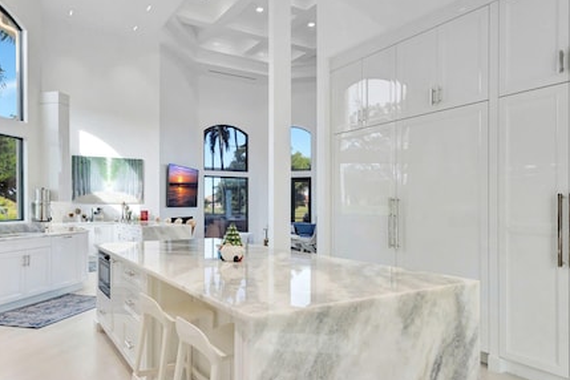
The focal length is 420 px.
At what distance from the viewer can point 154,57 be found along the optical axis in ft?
30.2

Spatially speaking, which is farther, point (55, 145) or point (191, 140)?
point (191, 140)

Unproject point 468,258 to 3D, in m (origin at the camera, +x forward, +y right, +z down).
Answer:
(3.47, 1.44, 0.55)

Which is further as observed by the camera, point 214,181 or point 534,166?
point 214,181

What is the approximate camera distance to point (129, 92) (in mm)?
8845

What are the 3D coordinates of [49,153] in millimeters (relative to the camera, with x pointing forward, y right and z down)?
(6264, -3620, -560)

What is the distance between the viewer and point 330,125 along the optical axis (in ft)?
15.7

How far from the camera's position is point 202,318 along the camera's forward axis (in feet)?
7.91

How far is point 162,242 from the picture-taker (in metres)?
3.70

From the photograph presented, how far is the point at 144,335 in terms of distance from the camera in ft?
7.94

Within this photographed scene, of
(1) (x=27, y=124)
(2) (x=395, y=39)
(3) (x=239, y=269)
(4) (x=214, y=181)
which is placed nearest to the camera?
(3) (x=239, y=269)

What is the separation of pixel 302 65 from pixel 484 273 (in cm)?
944

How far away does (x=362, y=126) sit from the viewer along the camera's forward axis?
435 cm

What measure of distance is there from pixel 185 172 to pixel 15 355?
6934 millimetres

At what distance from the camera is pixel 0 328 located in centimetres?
395

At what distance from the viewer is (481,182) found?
11.1ft

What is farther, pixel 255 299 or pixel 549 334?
pixel 549 334

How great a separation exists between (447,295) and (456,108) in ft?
6.57

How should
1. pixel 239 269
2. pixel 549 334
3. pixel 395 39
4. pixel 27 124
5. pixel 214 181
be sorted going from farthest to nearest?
pixel 214 181, pixel 27 124, pixel 395 39, pixel 549 334, pixel 239 269

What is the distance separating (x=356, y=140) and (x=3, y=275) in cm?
415

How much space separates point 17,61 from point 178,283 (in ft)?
18.7

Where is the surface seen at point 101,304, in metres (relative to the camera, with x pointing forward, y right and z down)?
(3.91, -1.76, 1.11)

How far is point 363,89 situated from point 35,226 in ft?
15.8
